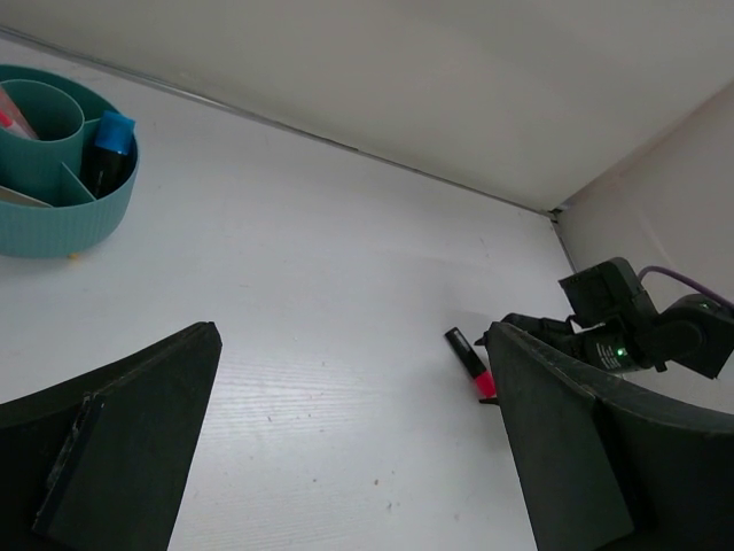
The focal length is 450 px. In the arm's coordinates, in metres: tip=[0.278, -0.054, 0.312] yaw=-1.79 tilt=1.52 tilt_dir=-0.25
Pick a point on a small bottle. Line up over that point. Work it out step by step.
Small bottle: pixel (106, 157)
Spot straight below the gripper: (169, 492)
Gap right in the picture ~ -0.131 m
Gap up in the picture ~ 0.243 m
Picture right, in the arm's axes = (cos(yaw), sin(yaw)) = (cos(-1.79), sin(-1.79)) = (-0.217, -0.976)
Picture up, in the arm's axes = (-sin(yaw), cos(yaw)) = (0.976, -0.217)
Move = gap right * picture right + gap up * picture up = -0.131 * (-0.217, -0.976) + 0.243 * (0.976, -0.217) = (0.266, 0.075) m
Target = tip + move = (0.278, -0.054) + (0.266, 0.075) = (0.544, 0.021) m
Length of the move = sqrt(0.266**2 + 0.075**2) = 0.276 m
Already lined up (within 0.02 m)? 0.276 >= 0.02, so no
